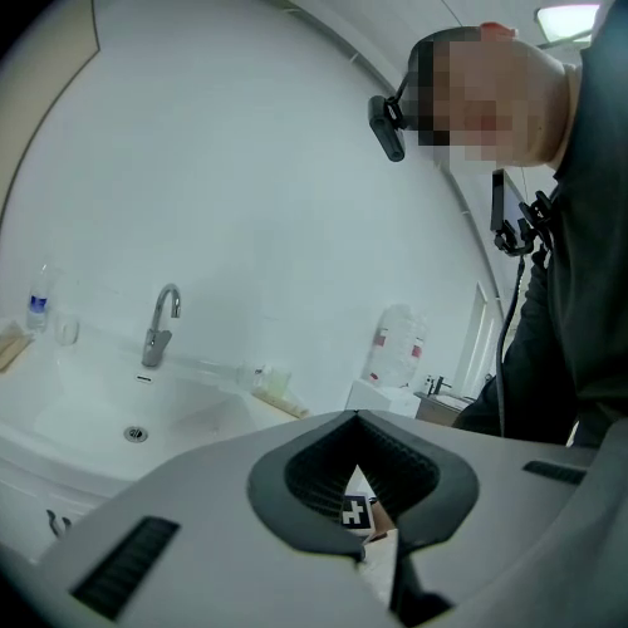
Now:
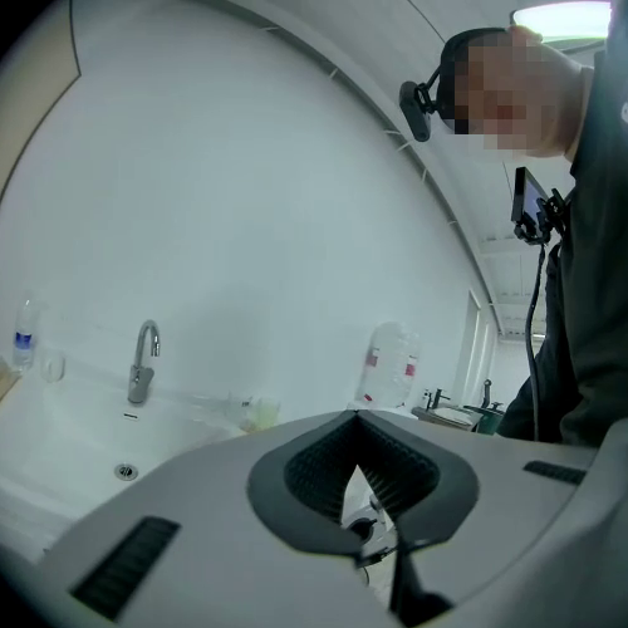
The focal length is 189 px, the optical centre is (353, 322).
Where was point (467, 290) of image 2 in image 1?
[476, 283]
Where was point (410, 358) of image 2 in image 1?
[416, 340]
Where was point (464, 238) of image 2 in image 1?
[475, 228]
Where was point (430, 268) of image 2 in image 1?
[440, 255]
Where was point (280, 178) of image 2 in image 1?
[300, 156]
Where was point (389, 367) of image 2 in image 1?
[397, 347]
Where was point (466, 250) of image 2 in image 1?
[477, 241]
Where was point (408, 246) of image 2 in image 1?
[421, 232]
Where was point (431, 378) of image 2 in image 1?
[435, 362]
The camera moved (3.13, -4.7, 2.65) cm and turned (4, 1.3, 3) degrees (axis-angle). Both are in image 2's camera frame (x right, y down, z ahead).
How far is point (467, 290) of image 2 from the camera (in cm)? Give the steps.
In image 1: (476, 283)
Lens distortion: too large to triangulate
Estimated depth ≈ 245.8 cm
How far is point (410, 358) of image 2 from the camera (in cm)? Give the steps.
In image 1: (416, 340)
Lens distortion: small
Corrected for the turn = (416, 340) rotated by (-4, -1.3, -3) degrees = (413, 350)
Shift in y = 350 - 358 = -8 px, too small to triangulate
Estimated depth ≈ 120.4 cm
